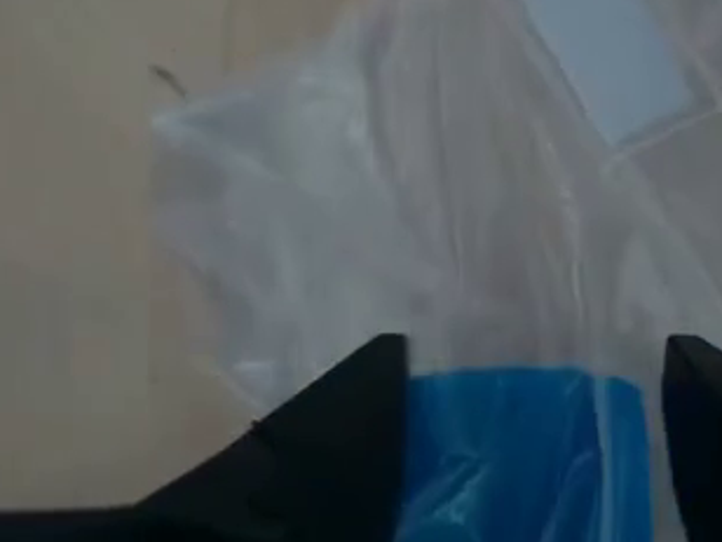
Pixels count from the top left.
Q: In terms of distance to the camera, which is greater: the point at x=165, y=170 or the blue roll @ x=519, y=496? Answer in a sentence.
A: Of the point at x=165, y=170 and the blue roll @ x=519, y=496, the one with the larger depth is the point at x=165, y=170.
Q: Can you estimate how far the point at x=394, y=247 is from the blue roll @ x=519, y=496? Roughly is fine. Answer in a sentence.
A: The actual distance between the blue roll @ x=519, y=496 and the point at x=394, y=247 is close to 6 cm.
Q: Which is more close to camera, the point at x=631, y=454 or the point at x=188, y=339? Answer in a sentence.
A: When the point at x=631, y=454 and the point at x=188, y=339 are compared by distance to the camera, the closer is the point at x=631, y=454.
